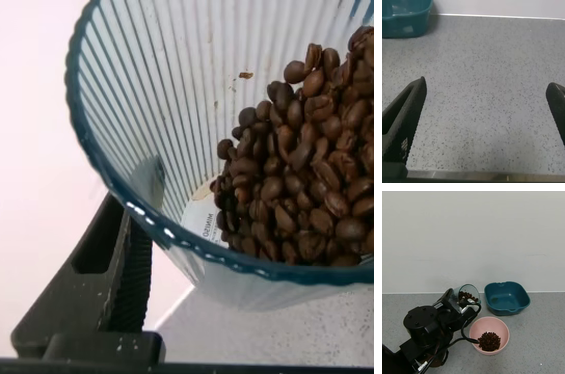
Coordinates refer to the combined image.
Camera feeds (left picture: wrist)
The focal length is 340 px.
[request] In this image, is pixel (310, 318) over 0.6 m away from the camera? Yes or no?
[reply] no
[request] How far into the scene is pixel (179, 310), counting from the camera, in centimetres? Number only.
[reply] 60.2
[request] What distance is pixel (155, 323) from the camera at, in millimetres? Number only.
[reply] 617
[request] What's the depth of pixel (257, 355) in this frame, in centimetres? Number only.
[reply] 37.3
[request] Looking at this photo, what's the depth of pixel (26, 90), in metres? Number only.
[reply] 0.381
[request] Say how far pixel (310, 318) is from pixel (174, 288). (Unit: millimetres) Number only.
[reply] 291
